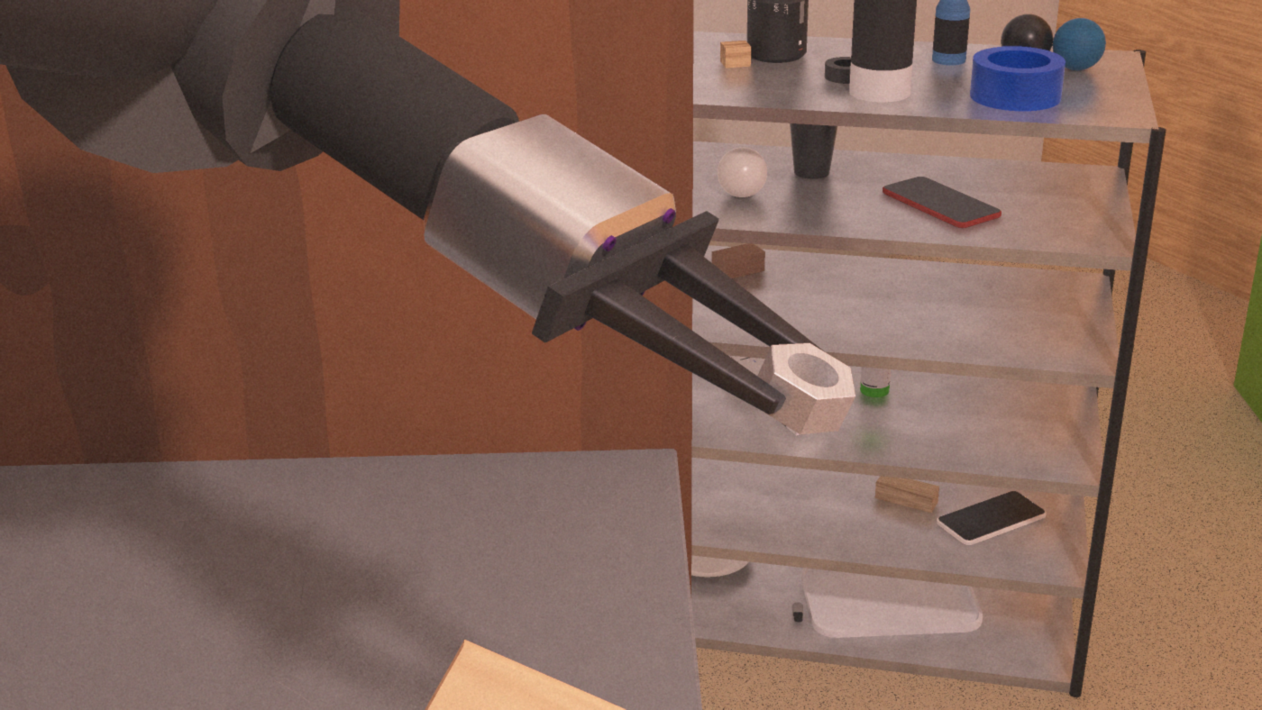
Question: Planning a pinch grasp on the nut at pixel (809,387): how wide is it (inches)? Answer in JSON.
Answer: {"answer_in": 1.1}

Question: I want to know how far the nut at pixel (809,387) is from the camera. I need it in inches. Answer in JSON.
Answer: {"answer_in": 18.0}

